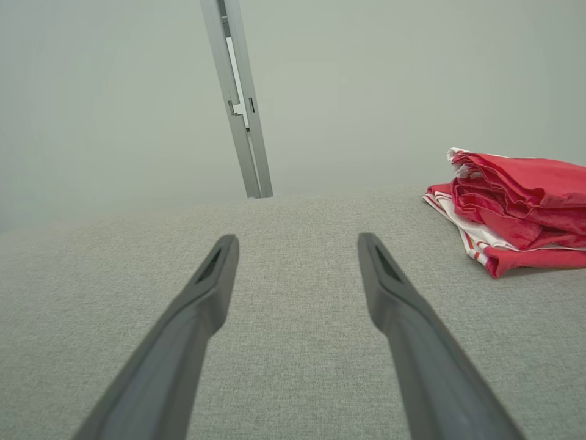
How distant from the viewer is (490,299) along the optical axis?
25.7 centimetres

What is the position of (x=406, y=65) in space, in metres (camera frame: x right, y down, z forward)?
(0.258, -0.353, 0.684)

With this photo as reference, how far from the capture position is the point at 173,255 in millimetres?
378

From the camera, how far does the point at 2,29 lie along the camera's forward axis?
0.693 m

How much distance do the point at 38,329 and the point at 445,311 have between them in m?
0.392

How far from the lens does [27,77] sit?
74.6 cm

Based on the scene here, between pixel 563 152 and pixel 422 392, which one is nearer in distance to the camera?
pixel 422 392

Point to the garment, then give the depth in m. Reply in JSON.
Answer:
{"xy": [555, 211], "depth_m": 0.272}

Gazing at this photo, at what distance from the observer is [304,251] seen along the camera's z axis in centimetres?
34.8

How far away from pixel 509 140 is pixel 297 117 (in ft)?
1.745

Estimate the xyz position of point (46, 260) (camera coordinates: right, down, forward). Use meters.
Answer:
(-0.356, 0.058, 0.420)

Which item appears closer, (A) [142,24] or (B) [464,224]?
(B) [464,224]

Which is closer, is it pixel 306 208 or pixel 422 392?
pixel 422 392

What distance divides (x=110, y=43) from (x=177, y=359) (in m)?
0.886

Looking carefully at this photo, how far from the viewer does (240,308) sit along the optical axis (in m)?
0.282

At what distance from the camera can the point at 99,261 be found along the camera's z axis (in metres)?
0.389

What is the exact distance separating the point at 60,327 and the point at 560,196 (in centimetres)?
48.5

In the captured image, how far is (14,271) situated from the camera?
0.408 metres
